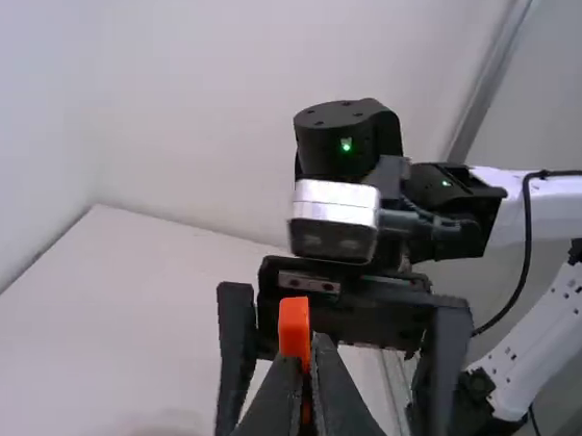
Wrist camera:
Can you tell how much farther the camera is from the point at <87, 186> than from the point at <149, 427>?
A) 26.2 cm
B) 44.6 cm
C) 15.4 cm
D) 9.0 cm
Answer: B) 44.6 cm
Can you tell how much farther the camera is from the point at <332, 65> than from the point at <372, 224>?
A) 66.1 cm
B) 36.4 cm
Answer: A) 66.1 cm
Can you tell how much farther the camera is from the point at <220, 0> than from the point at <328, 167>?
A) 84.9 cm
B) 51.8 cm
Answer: B) 51.8 cm
